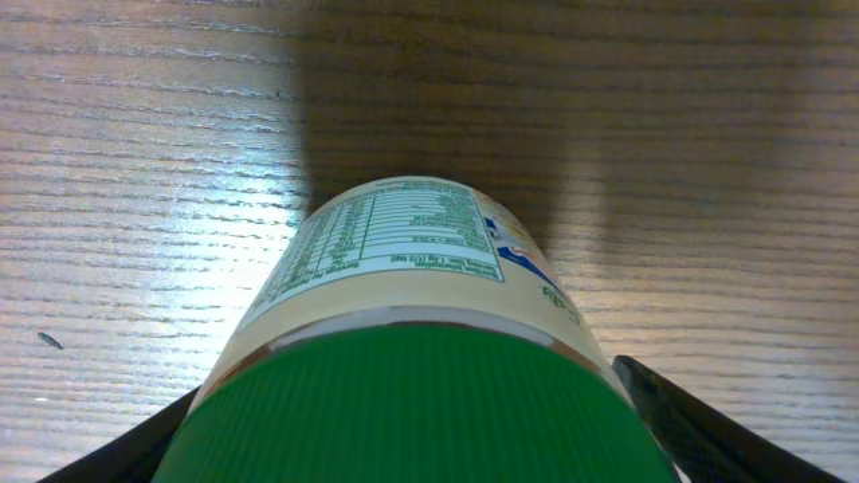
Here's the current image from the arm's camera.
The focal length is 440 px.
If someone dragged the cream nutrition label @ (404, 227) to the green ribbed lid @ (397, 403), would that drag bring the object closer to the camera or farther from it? closer
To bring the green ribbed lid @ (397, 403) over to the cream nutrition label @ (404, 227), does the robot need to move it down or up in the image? up
